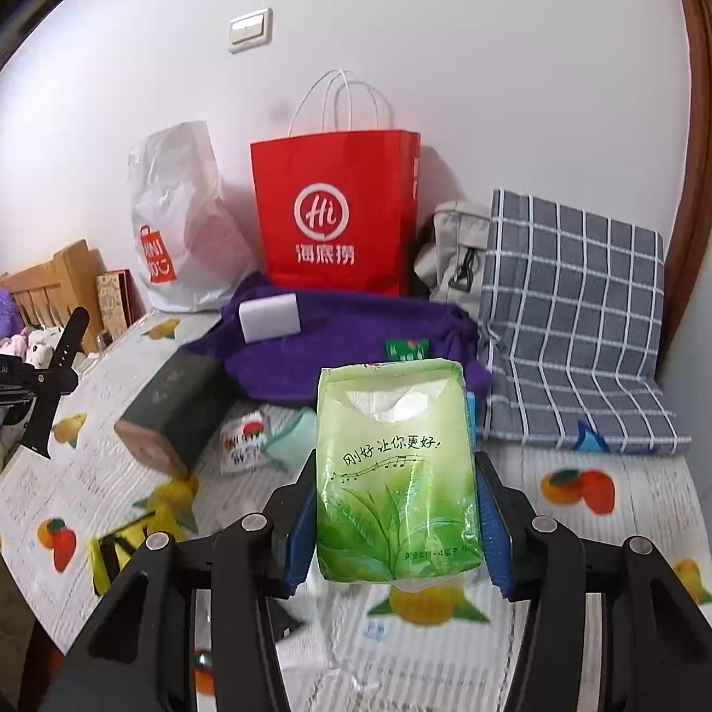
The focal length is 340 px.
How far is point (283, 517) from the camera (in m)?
0.078
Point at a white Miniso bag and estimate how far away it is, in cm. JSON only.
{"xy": [193, 253], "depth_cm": 41.7}
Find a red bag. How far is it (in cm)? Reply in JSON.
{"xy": [336, 196], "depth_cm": 41.4}
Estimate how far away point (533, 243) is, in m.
0.360
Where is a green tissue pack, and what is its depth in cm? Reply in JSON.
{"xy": [397, 510], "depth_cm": 9.5}
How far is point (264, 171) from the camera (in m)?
0.404
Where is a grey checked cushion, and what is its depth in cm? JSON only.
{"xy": [573, 282], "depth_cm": 36.9}
